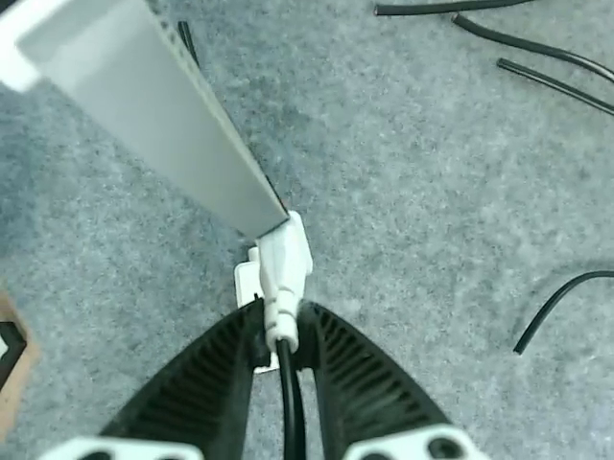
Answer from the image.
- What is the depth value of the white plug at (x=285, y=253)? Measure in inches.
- Roughly 5.1in.
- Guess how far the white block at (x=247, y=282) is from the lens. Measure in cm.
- 19.2cm from the camera.
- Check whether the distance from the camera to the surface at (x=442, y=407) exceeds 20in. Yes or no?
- no
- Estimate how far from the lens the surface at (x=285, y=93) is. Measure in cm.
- 23.3cm.
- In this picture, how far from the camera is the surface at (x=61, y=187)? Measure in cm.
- Roughly 20.8cm.
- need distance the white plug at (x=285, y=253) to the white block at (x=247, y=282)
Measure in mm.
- 69mm or so.
